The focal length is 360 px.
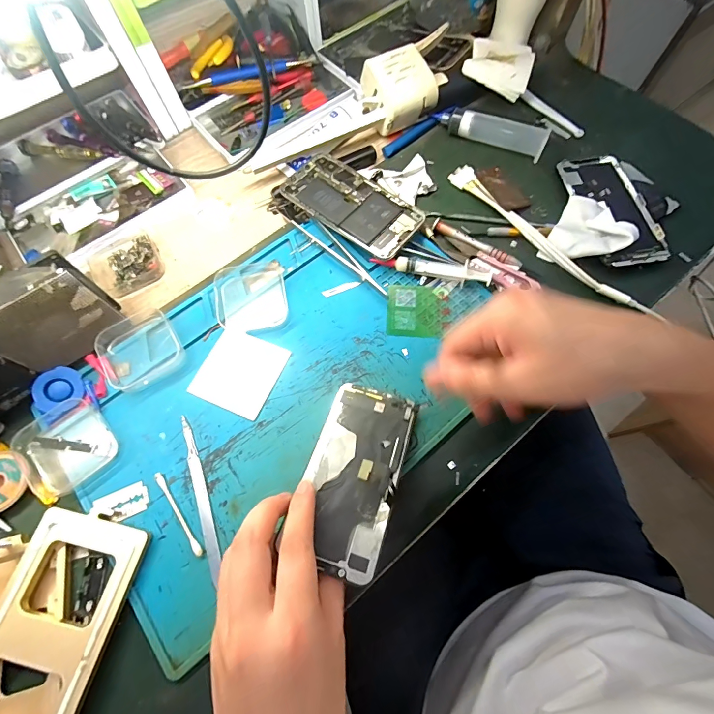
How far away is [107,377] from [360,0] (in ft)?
2.079

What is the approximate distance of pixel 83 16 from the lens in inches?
12.32

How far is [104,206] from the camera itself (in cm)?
38.7

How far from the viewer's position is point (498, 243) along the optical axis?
363 millimetres

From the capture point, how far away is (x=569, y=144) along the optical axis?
0.412 meters

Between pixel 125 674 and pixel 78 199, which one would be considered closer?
pixel 125 674

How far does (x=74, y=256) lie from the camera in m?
0.353

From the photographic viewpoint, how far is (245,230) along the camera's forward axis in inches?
15.25

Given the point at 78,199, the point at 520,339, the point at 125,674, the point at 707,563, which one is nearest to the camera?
the point at 520,339

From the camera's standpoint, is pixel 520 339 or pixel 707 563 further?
pixel 707 563

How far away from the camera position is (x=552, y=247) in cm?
34.0

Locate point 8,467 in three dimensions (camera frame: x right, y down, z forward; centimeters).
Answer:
(-27.7, 8.8, 28.3)

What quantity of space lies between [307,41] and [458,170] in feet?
0.868

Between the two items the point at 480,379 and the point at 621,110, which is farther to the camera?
the point at 621,110

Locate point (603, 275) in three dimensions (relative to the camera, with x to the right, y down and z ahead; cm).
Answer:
(22.8, -7.6, 33.0)

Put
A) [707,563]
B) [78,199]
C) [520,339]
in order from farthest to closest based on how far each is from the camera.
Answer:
[707,563] → [78,199] → [520,339]

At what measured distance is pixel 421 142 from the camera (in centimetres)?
41.1

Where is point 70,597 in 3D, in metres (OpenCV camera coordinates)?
(-0.208, 0.174, 0.258)

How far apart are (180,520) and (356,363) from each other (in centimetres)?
18.6

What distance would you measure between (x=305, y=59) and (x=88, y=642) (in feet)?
1.962

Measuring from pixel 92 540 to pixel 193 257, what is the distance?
0.265 m

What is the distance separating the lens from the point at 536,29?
17.41 inches

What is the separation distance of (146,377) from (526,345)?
0.996ft
